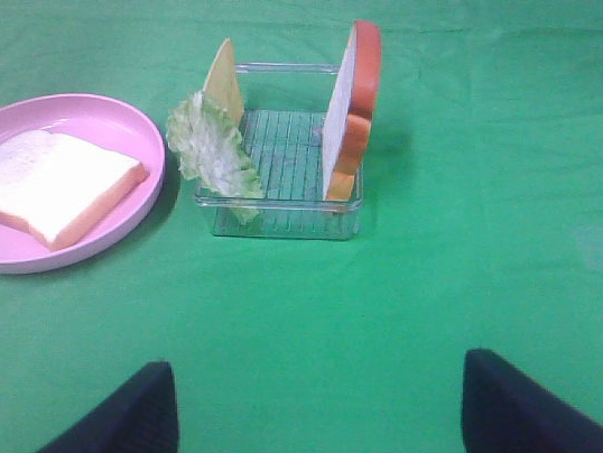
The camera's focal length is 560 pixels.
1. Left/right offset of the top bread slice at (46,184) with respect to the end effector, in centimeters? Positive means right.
-21.5
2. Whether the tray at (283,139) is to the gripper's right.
nope
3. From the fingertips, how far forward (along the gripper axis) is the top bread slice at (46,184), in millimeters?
365
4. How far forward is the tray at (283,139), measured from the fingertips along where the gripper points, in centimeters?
44.7
